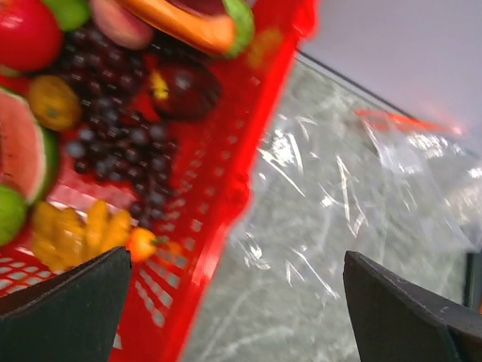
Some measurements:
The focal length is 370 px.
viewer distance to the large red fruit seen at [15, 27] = 351 millimeters.
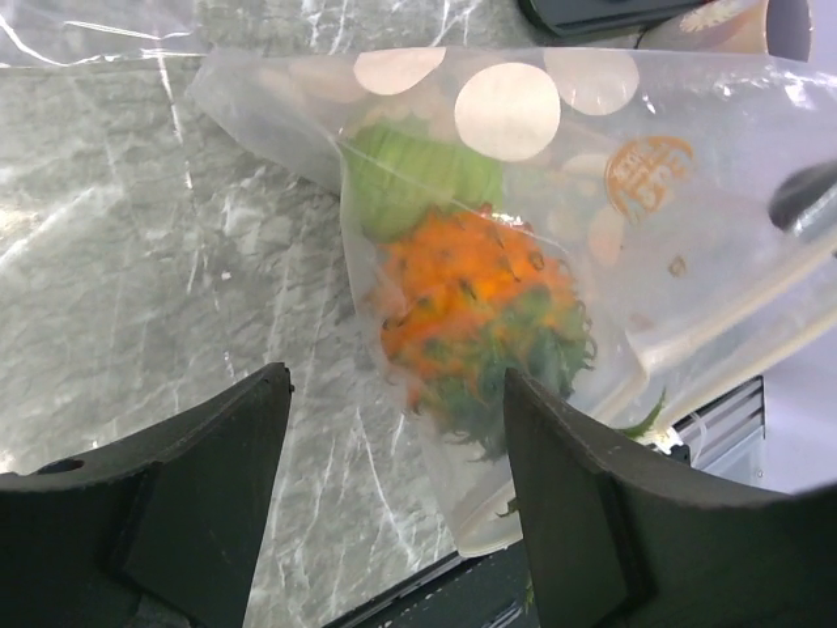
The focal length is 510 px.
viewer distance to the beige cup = 396 millimeters.
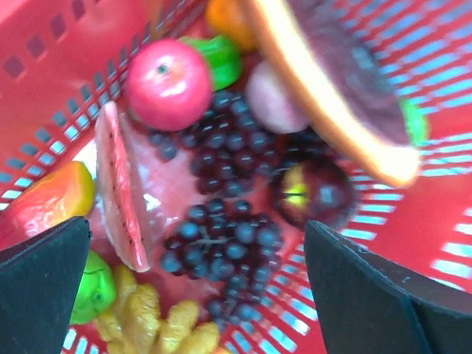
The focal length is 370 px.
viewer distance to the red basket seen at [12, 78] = 196 millimeters.
